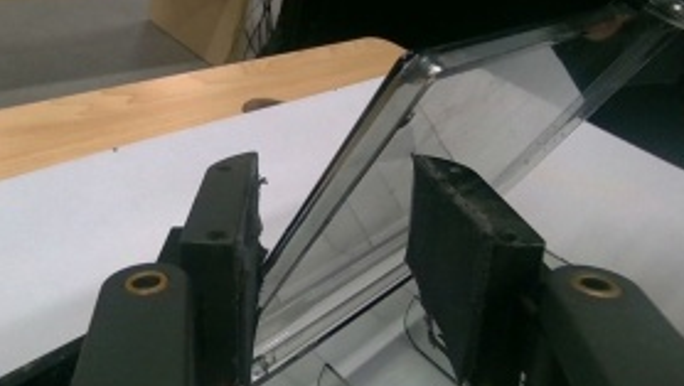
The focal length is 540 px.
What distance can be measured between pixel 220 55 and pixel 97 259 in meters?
1.77

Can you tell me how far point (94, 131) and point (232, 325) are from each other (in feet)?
1.05

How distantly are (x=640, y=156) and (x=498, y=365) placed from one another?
1.543 ft

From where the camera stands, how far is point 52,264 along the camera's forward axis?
0.23 metres

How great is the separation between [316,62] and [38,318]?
1.262 feet

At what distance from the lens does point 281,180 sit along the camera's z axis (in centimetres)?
32.6

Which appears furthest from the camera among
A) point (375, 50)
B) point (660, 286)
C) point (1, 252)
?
point (375, 50)

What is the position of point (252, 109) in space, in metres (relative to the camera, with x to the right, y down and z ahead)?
(-0.074, -0.068, 0.429)

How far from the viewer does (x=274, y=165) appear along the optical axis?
335 mm

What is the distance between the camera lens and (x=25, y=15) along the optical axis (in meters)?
1.92

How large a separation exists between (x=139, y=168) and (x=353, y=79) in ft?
0.89

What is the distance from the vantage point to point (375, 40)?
618 millimetres

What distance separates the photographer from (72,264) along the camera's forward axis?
231 millimetres

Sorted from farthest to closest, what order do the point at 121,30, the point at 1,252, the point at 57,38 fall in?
the point at 121,30
the point at 57,38
the point at 1,252

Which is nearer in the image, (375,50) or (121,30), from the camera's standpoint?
(375,50)

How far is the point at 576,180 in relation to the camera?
16.60 inches

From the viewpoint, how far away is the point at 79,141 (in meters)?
0.34

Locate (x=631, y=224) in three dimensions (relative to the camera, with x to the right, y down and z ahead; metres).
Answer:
(0.196, 0.022, 0.389)

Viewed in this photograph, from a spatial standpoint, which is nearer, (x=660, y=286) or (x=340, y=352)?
(x=340, y=352)

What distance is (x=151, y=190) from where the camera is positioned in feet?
0.94

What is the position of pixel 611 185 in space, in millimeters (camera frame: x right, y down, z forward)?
(201, -6, 427)

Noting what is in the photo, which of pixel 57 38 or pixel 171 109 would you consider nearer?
pixel 171 109

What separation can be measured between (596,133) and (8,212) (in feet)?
1.53
